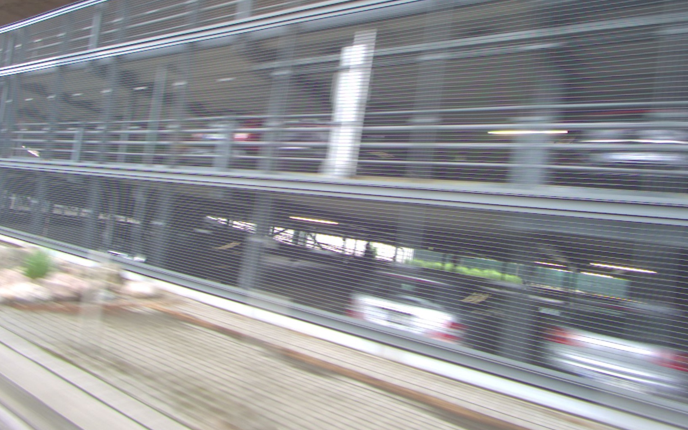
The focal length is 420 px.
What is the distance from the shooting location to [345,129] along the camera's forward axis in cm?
605

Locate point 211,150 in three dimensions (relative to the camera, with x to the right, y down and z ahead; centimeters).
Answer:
(-232, -108, 726)

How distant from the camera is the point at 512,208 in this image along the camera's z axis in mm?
4695

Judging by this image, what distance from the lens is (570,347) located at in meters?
5.62

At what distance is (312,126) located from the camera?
636 centimetres

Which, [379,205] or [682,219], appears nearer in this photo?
[682,219]

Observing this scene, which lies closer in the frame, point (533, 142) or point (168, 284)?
point (533, 142)

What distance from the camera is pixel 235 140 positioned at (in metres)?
7.05

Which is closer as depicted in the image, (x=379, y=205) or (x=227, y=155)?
(x=379, y=205)

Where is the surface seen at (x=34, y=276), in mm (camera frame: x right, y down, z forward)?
(-4492, 850, 5887)

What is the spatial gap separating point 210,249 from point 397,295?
3.38 meters

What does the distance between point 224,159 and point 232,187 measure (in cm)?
64

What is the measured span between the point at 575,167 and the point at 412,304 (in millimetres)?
2704

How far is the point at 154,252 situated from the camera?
7.66 m

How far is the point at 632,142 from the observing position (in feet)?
14.0

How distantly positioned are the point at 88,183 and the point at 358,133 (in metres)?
6.89

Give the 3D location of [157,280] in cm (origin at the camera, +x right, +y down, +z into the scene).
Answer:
(-350, 117, 767)

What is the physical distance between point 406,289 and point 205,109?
483 cm

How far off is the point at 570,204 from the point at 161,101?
730 centimetres

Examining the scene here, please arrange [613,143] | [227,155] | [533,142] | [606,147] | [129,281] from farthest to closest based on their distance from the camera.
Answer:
[129,281] > [227,155] > [606,147] > [533,142] > [613,143]

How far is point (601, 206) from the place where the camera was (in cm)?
433

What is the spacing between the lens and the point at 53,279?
566 cm

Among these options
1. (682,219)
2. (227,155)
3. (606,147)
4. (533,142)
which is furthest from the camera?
(227,155)
